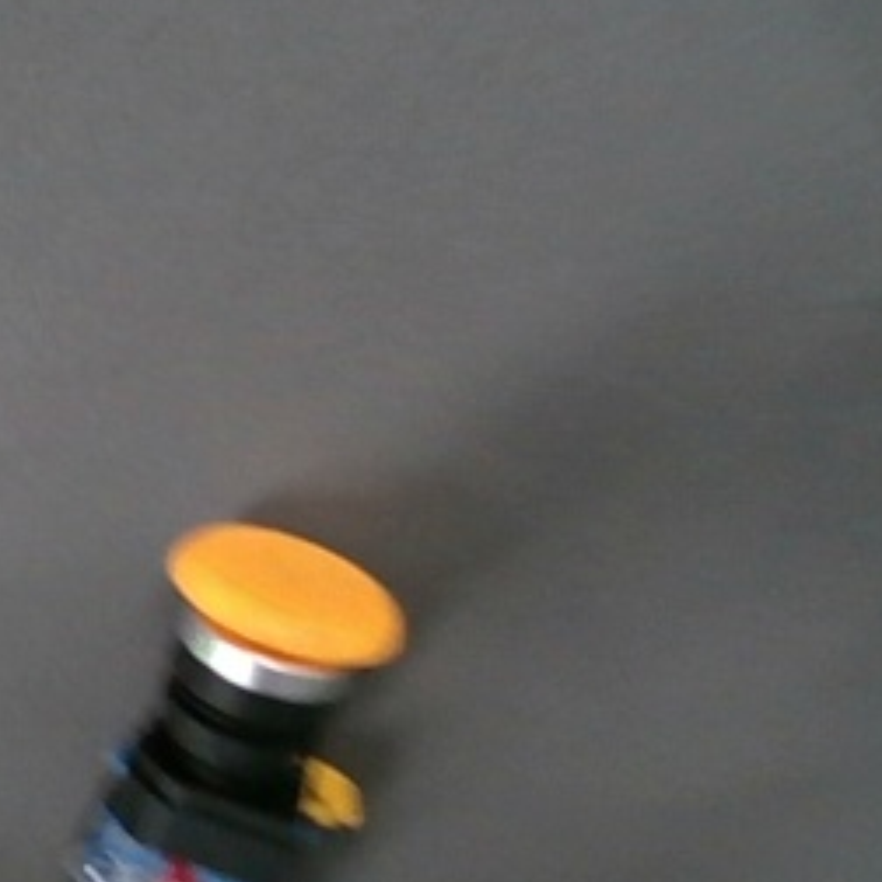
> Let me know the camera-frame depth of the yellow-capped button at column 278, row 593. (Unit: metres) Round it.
0.22
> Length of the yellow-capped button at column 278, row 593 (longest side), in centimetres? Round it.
4
